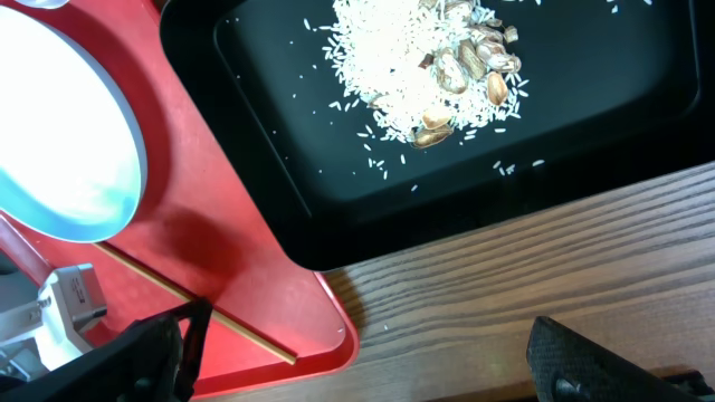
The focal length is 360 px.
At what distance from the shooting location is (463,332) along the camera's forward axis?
303mm

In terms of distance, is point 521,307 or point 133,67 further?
point 521,307

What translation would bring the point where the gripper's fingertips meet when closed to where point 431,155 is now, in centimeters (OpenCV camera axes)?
(5.2, -6.4, 14.5)

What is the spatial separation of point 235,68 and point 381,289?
7.89 inches

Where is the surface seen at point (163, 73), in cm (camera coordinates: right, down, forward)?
(-13.3, -8.9, 25.2)

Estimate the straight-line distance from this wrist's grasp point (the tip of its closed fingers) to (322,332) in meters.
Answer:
0.255

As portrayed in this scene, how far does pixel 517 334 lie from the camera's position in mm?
292

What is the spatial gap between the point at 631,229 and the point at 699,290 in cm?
6.8

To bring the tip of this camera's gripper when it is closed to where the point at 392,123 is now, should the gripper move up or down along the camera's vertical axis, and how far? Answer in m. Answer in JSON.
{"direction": "up", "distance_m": 0.084}

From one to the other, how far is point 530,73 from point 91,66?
0.273m

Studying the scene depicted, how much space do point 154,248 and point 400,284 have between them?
22.3 centimetres

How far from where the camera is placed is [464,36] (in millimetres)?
199

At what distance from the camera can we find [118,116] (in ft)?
0.804

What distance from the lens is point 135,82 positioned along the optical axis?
10.19 inches

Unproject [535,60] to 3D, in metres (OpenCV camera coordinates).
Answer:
(0.102, -0.079, 0.203)

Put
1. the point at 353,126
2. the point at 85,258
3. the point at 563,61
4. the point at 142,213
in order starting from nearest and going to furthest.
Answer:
the point at 563,61 < the point at 353,126 < the point at 142,213 < the point at 85,258

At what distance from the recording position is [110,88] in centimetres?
23.9

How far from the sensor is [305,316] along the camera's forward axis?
328 millimetres

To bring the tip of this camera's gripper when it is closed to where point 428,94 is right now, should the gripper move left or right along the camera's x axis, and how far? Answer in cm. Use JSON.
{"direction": "right", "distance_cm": 4.5}

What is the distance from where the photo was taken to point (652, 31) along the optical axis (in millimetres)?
187

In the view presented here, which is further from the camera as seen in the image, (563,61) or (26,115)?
(26,115)

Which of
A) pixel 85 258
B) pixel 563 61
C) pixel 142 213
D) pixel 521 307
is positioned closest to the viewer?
pixel 563 61

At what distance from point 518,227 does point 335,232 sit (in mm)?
132

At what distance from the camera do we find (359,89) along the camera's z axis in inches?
8.99

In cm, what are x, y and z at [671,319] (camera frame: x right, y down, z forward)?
(22.9, 8.6, 25.9)

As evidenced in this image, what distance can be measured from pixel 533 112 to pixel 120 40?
27.7cm

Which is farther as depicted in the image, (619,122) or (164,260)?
(164,260)
